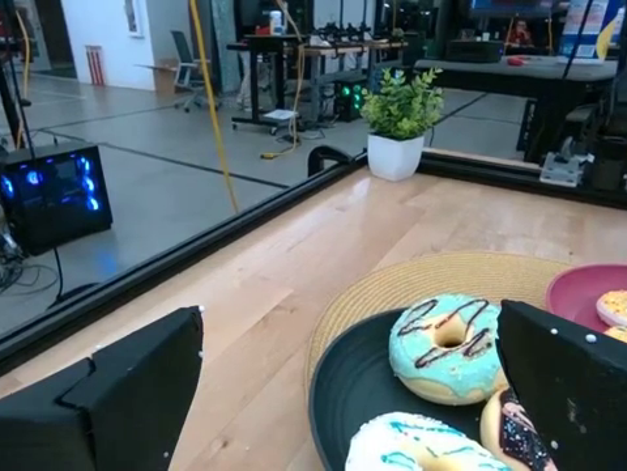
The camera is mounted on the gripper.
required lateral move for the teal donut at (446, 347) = right
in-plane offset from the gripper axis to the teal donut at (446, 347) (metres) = 0.082 to the right, then 0.109 down
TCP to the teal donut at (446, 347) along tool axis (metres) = 0.145
